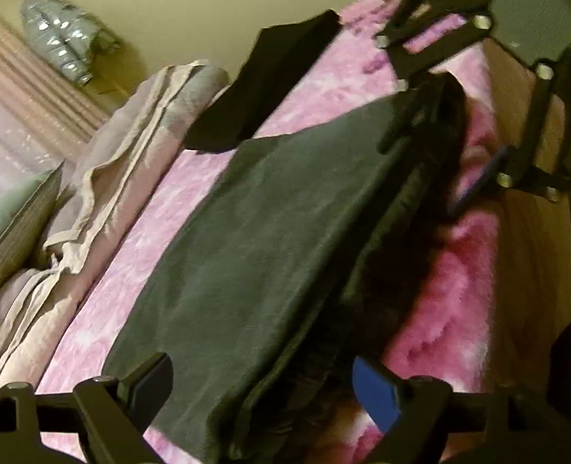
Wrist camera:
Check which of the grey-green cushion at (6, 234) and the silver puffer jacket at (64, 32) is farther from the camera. The silver puffer jacket.
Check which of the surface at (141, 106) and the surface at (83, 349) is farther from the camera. The surface at (141, 106).
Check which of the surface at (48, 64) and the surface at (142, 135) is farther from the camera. The surface at (48, 64).
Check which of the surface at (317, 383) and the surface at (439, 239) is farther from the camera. The surface at (439, 239).
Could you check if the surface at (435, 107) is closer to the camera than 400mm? Yes.
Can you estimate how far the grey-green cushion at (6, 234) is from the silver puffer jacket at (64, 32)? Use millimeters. 1190mm.
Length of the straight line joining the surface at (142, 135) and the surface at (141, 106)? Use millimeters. 99mm.
